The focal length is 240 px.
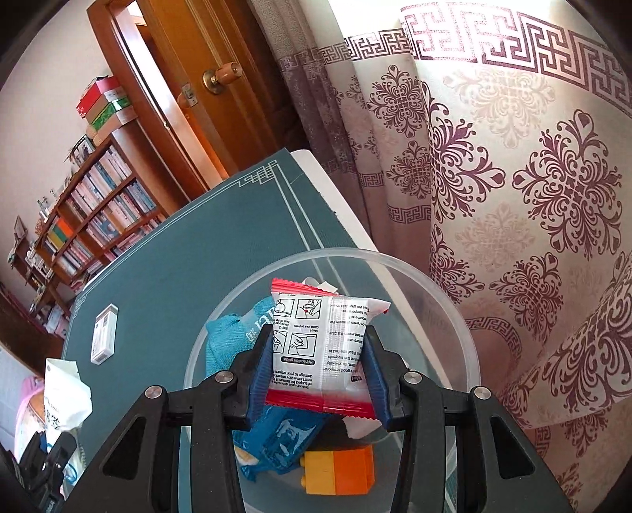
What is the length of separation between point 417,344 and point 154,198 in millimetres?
1303

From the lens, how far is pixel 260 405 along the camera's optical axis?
3.14 inches

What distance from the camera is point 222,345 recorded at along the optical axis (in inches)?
6.28

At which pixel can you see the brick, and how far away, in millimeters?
[339, 469], 106 millimeters

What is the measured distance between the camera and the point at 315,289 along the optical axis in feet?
0.419

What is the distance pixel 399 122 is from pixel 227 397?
467mm

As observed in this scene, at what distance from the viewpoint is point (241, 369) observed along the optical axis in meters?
0.083

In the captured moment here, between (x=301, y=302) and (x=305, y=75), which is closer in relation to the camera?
(x=301, y=302)

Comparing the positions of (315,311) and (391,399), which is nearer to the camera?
(391,399)

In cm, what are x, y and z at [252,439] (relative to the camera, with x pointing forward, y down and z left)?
(12.1, 10.8, 4.0)

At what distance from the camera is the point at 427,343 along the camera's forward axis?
0.168 m

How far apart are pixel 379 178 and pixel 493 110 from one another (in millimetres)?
575

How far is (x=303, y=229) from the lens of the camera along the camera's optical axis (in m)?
0.289

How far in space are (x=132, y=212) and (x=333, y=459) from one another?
5.098ft

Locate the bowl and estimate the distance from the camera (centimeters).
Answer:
(454, 315), 14.1 centimeters

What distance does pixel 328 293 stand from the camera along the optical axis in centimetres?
12.3

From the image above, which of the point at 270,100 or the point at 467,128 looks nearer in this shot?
the point at 467,128

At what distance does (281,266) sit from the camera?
0.218 metres

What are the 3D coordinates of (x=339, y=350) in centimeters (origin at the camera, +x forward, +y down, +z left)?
(10.6, 3.8, -1.0)
